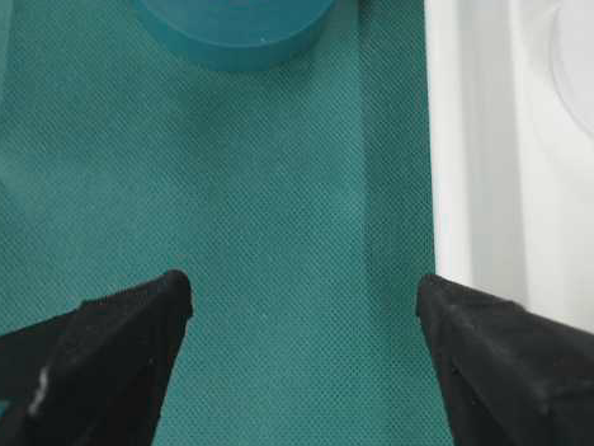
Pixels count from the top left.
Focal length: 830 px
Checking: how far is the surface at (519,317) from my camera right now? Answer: about 4.8 in
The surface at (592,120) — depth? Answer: about 10.5 in
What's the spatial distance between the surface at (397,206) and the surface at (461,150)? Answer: about 1.6 in
